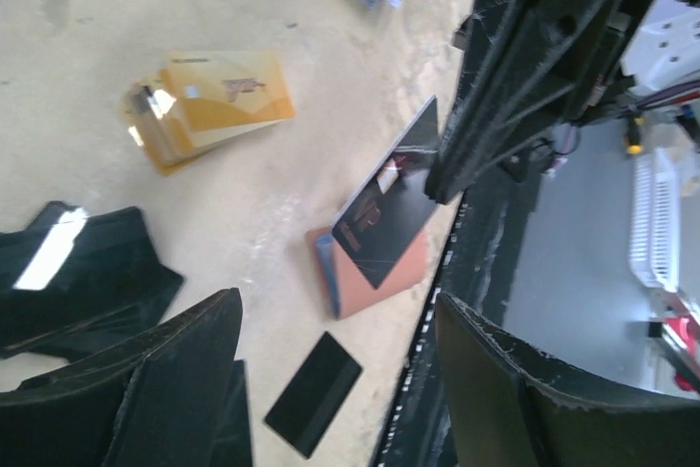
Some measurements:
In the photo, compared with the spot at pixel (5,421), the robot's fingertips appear higher.
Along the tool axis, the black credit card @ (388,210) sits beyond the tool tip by 6 cm.
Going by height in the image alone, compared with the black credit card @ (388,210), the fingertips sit lower.
